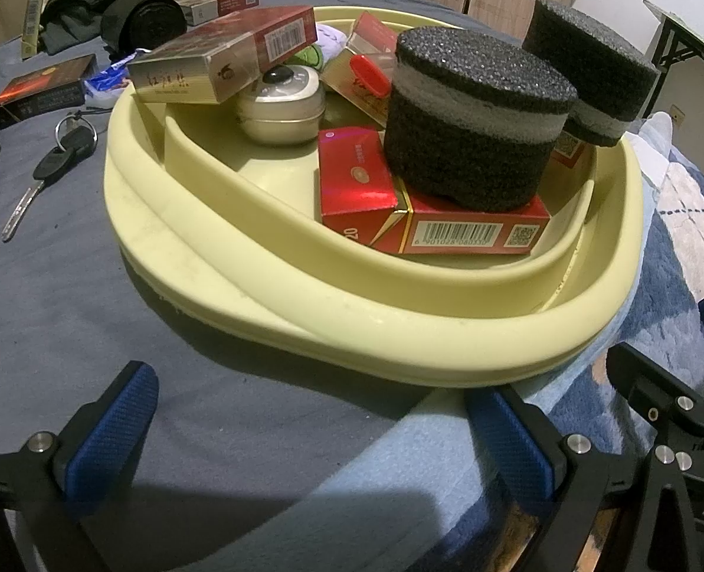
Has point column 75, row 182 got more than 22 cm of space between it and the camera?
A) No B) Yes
A
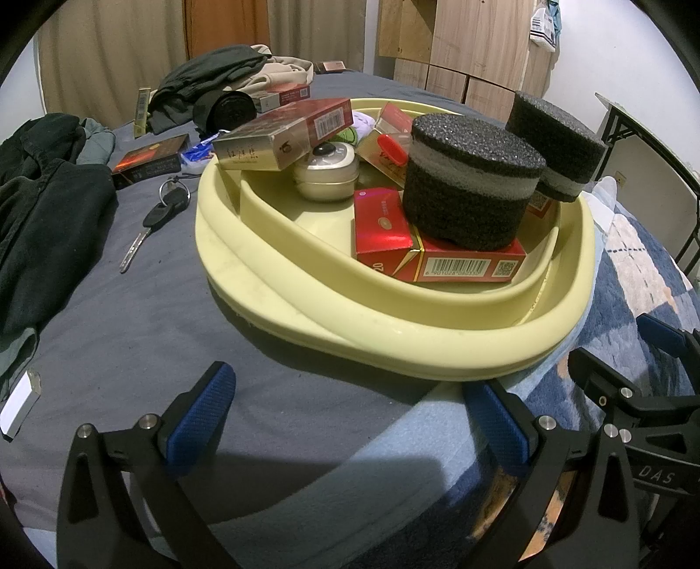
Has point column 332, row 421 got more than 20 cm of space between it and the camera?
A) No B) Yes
A
